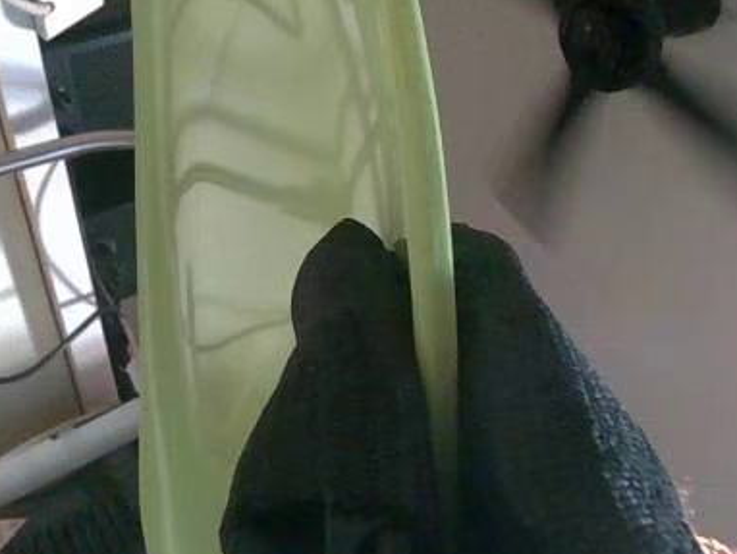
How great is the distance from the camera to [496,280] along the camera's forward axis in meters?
0.074

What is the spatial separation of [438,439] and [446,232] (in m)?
0.019

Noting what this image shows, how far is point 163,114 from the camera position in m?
0.185

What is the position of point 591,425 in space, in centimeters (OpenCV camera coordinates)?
(1.7, 1.2, 6.3)

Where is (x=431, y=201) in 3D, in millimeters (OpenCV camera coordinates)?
(6, -7, 72)

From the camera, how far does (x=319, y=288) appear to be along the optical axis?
0.078 metres

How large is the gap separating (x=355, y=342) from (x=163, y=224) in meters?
0.126

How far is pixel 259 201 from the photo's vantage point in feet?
0.533

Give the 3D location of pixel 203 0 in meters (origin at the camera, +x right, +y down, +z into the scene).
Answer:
(-0.037, -0.062, 0.171)

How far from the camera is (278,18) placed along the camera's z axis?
14.8cm

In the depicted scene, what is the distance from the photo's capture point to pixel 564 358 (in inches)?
2.63

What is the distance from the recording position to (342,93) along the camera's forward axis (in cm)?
13.0

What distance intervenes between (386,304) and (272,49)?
0.094 metres

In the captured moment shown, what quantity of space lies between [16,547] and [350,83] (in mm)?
654

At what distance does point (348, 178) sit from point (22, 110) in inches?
20.78

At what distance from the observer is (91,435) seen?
0.702 meters

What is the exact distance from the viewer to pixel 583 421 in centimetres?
6.3

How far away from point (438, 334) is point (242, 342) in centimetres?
10.3
